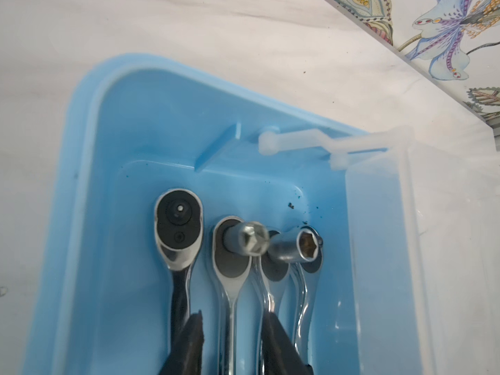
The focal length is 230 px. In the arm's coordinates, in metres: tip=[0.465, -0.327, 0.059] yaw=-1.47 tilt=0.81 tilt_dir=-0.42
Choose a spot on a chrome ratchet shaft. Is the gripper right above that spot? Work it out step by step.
Chrome ratchet shaft: pixel (227, 338)
Spot straight below the gripper: (196, 306)
Gap right in the image ≈ 0.014 m
Gap up in the image ≈ -0.014 m
Image right, in the arm's axes = (cos(yaw), sin(yaw)) = (cos(-1.47), sin(-1.47)) = (0.101, -0.995)
Image up, in the arm's axes = (-sin(yaw), cos(yaw)) = (0.995, 0.101)
Move = gap right × image right + gap up × image up = 0.014 × (0.101, -0.995) + (-0.014) × (0.995, 0.101) = (-0.013, -0.015) m
Target = tip + move = (0.465, -0.327) + (-0.013, -0.015) = (0.452, -0.342) m
Distance to move = √((-0.013)² + (-0.015)²) = 0.01985 m
Lined up (within 0.02 m)? 0.01985 < 0.02, so yes
